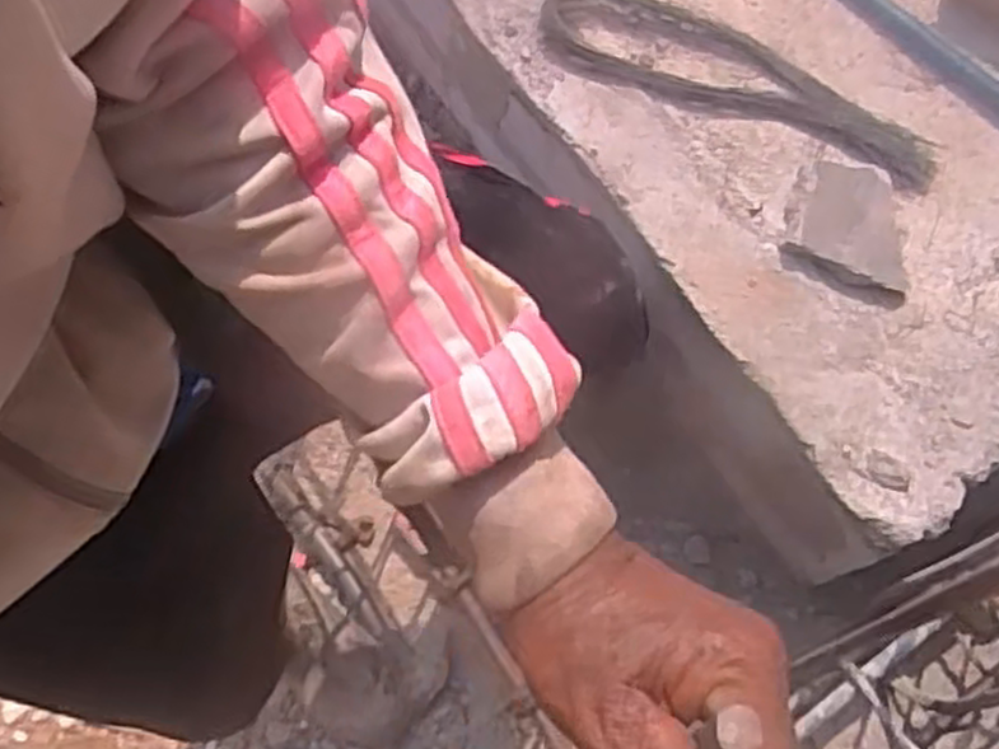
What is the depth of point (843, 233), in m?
0.908
